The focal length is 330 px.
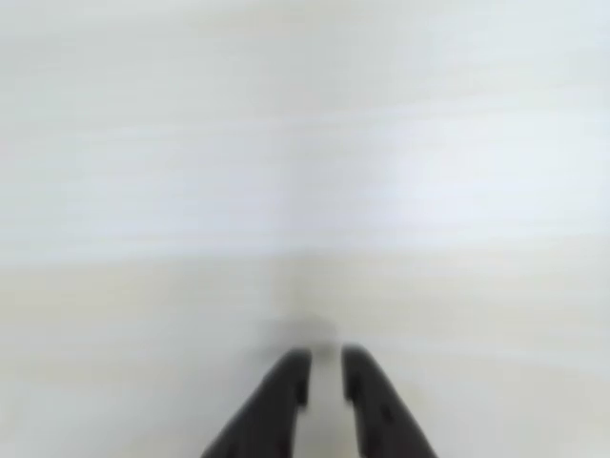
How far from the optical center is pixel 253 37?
0.426 ft

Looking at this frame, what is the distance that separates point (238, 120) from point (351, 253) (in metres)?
0.068

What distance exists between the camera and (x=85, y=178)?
135mm

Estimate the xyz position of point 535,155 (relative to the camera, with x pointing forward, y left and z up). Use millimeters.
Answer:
(118, -91, 34)

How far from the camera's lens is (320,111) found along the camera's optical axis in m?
0.127

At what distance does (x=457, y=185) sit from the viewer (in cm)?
11.8

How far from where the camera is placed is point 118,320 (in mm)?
132

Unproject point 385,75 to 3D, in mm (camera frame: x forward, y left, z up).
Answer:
(124, -40, 65)

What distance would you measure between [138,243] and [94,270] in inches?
0.84

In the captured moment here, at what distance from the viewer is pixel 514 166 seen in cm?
11.6

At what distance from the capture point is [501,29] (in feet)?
0.386

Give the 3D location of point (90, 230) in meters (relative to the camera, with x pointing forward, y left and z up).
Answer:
(0.134, 0.076, 0.008)

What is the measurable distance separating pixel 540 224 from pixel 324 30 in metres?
0.107

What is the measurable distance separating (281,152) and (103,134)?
73mm

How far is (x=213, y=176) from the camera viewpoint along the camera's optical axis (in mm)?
131

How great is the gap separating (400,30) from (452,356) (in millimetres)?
121

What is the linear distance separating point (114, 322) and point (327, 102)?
0.393 ft

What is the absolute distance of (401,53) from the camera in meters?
0.124
